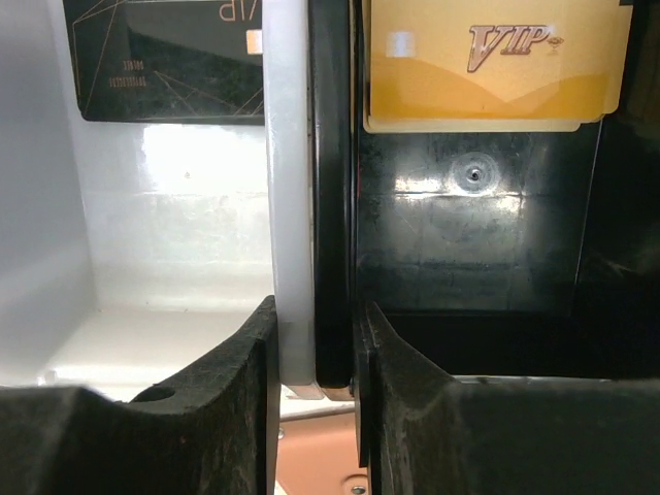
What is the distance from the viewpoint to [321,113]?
10.9cm

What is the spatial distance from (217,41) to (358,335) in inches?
5.21

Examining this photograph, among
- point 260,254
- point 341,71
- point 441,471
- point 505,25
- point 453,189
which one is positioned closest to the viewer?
point 441,471

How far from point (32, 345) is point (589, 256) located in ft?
0.731

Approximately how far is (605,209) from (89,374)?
0.212 m

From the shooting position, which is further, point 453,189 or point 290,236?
point 453,189

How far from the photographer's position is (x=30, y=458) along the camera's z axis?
3.1 centimetres

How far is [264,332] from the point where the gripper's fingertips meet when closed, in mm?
43

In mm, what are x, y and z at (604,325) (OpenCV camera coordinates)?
(109, 31, 172)

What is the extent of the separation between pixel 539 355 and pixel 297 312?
0.347 ft

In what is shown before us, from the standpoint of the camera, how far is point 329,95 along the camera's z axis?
0.108 m

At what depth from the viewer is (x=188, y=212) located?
20.2 cm

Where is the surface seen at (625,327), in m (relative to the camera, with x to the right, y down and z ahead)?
(0.110, 0.030, 0.161)

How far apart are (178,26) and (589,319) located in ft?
0.670

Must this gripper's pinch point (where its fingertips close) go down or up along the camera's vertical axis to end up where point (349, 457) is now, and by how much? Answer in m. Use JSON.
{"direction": "down", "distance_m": 0.116}

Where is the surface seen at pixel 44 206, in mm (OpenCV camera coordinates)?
(-111, -16, 176)

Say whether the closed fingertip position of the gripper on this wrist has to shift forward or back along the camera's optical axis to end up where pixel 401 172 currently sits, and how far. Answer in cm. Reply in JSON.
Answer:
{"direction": "forward", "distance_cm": 3.4}

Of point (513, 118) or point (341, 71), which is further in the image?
point (513, 118)

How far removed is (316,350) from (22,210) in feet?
0.403

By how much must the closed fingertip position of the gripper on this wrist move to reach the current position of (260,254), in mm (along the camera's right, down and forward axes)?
(-29, -16, 59)

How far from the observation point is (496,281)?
19.3 centimetres

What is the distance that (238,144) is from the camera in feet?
0.629

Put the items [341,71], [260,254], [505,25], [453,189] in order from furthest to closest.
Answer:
[260,254] → [453,189] → [505,25] → [341,71]

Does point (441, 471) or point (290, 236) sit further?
point (290, 236)

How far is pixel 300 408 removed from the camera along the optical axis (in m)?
0.291

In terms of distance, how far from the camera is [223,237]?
0.671 feet

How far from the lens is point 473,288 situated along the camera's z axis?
194 mm
